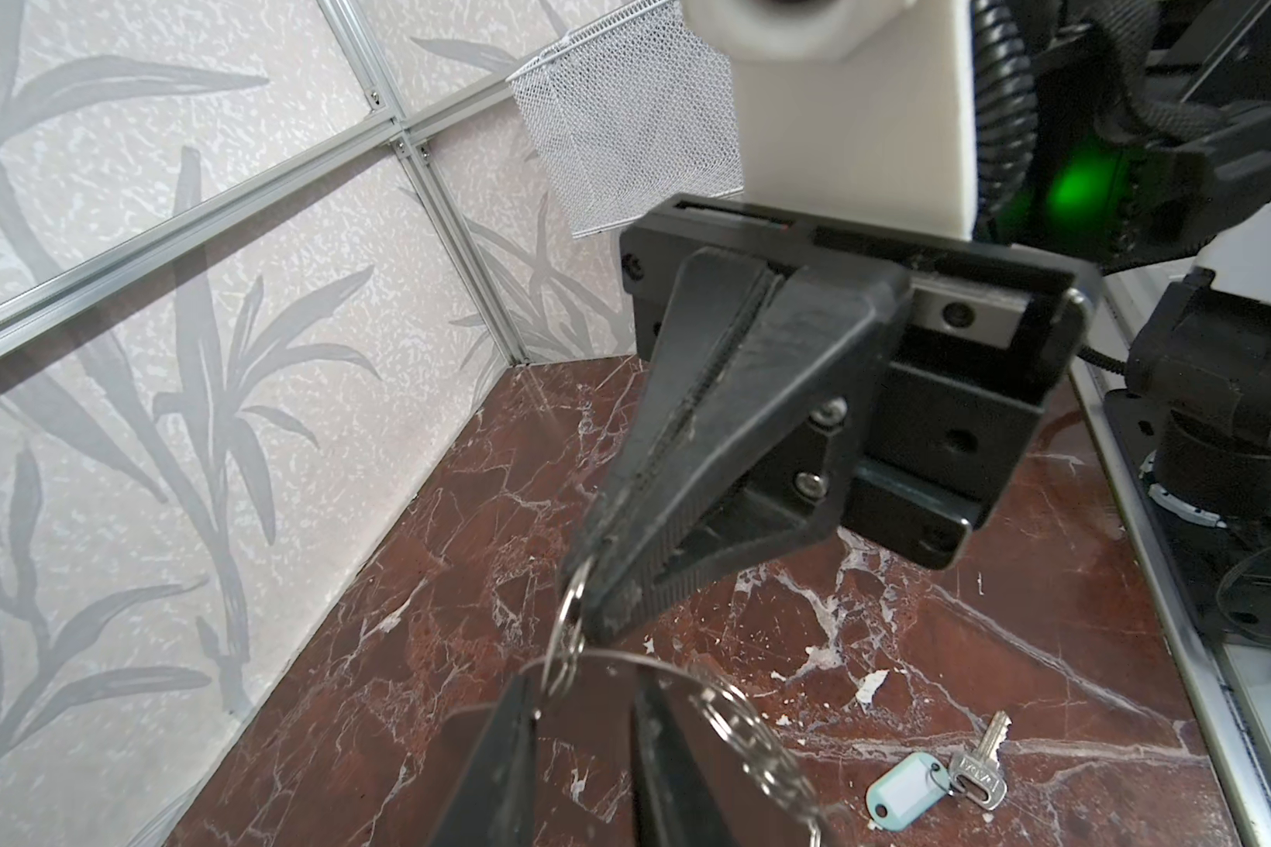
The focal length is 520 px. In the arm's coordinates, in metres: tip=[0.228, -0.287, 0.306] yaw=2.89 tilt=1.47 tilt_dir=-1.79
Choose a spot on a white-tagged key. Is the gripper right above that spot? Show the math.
White-tagged key: pixel (979, 781)
Spot straight below the gripper: (577, 708)
Error right in the picture ~ 0.123 m
Error up in the picture ~ 0.083 m, ignoring height (the point only appears below the landing spot because of the viewpoint)
Picture right, in the arm's axes = (cos(yaw), sin(yaw)) = (cos(2.89), sin(2.89)) = (-0.969, 0.249)
Picture up, in the arm's axes = (-sin(yaw), cos(yaw)) = (-0.249, -0.969)
Move = error right * picture right + error up * picture up = 0.123 * (-0.969, 0.249) + 0.083 * (-0.249, -0.969) = (-0.140, -0.050) m
Goal = tip + move = (0.228, -0.287) + (-0.140, -0.050) = (0.088, -0.337) m
Distance to move = sqrt((-0.140)**2 + (-0.050)**2) = 0.149 m
Lined up (within 0.02 m)? 0.149 >= 0.02, so no
